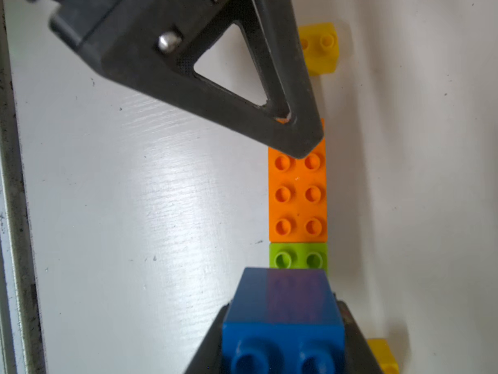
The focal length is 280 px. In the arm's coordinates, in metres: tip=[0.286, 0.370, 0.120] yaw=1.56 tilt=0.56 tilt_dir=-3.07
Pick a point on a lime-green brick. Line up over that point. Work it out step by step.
Lime-green brick: at (291, 255)
Spot straight below the gripper: (274, 323)
Offset right in the picture ≈ 0.006 m
Offset up in the picture ≈ 0.012 m
Picture right, in the arm's axes = (cos(yaw), sin(yaw)) = (cos(1.56), sin(1.56)) = (0.011, 1.000)
Picture up, in the arm's axes = (-sin(yaw), cos(yaw)) = (-1.000, 0.011)
Move = offset right × picture right + offset up × picture up = 0.006 × (0.011, 1.000) + 0.012 × (-1.000, 0.011) = (-0.012, 0.006) m
Target = tip + move = (0.286, 0.370) + (-0.012, 0.006) = (0.274, 0.376) m
Distance to move = √((-0.012)² + 0.006²) = 0.013 m
Lined up already (within 0.02 m)? 0.013 < 0.02, so yes
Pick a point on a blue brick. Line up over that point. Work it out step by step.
Blue brick: at (283, 328)
Spot straight below the gripper: (274, 323)
Offset right in the picture ≈ 0.003 m
Offset up in the picture ≈ 0.009 m
Picture right, in the arm's axes = (cos(yaw), sin(yaw)) = (cos(1.56), sin(1.56)) = (0.011, 1.000)
Picture up, in the arm's axes = (-sin(yaw), cos(yaw)) = (-1.000, 0.011)
Move = offset right × picture right + offset up × picture up = 0.003 × (0.011, 1.000) + 0.009 × (-1.000, 0.011) = (-0.009, 0.003) m
Target = tip + move = (0.286, 0.370) + (-0.009, 0.003) = (0.277, 0.373) m
Distance to move = √((-0.009)² + 0.003²) = 0.009 m
Lined up already (within 0.02 m)? 0.009 < 0.02, so yes
